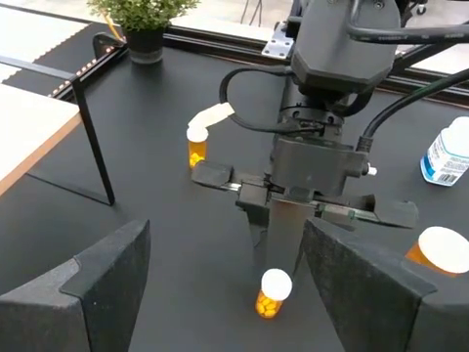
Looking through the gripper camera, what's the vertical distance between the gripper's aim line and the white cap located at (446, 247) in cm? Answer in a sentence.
On the wrist cam picture, the white cap located at (446, 247) is away from where the fingers aim, vertically, by 10.5 cm down.
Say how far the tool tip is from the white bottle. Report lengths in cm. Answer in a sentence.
From the end effector fingertips to the white bottle it is 42.6 cm.
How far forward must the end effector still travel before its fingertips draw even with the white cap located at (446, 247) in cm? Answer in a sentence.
The approach-axis offset between the TCP and the white cap located at (446, 247) is 15.7 cm.
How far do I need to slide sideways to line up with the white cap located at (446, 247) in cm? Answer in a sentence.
Seen from the wrist camera, the white cap located at (446, 247) is offset from the fingertips by 22.3 cm to the right.
